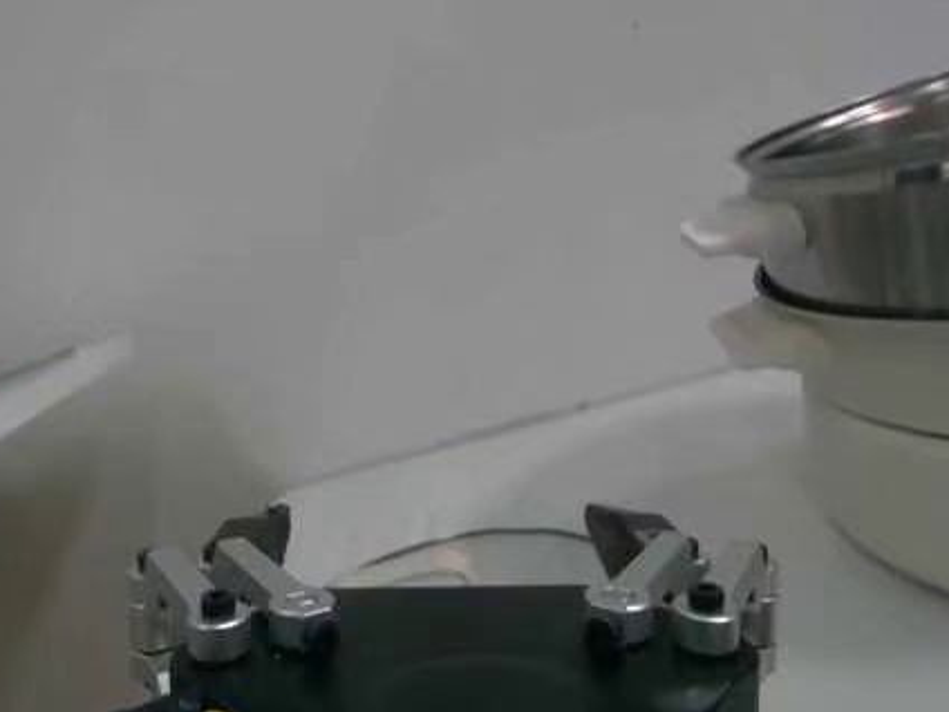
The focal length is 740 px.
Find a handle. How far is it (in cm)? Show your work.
Pixel: (748, 227)
Opposite edges: (681, 225), (804, 230)
Apparent size = sqrt((804 - 681)^2 + (230 - 225)^2) = 123 px
Physical size ≈ 6.3 cm
Distance = focal length * physical size / apparent size = 740 * 6.3 / 123 = 37.9 cm
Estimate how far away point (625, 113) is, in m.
0.66
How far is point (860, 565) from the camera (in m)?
0.38
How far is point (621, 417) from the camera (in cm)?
67.1
